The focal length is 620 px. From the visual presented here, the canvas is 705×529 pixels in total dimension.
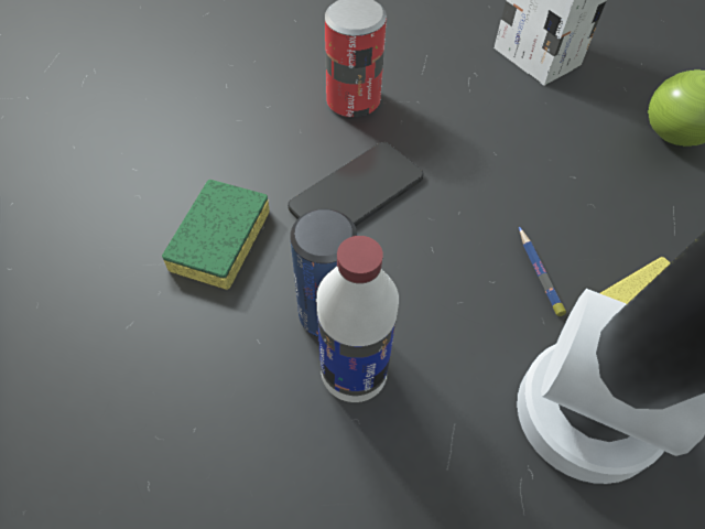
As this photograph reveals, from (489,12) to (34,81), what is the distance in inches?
24.24

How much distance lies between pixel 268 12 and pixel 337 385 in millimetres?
575

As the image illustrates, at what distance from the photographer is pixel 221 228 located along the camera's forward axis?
0.615m

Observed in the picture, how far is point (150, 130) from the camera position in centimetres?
72.8

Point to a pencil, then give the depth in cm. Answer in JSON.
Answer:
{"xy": [543, 276], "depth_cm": 61.3}

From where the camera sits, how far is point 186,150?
0.710 meters

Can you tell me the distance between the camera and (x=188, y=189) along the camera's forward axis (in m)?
0.678

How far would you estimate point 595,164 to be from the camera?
70.6 centimetres

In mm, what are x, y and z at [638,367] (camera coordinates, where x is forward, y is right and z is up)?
(370, 166, -60)

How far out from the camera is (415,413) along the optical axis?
54.1 cm

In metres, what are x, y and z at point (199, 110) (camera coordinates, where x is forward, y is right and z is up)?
(0.747, -0.188, 0.189)

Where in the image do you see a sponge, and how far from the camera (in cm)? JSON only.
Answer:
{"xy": [217, 234], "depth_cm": 61.1}

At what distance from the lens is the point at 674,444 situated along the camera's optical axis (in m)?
0.430

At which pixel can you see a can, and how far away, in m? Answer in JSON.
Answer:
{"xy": [354, 56], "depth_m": 0.665}

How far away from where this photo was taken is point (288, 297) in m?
0.604
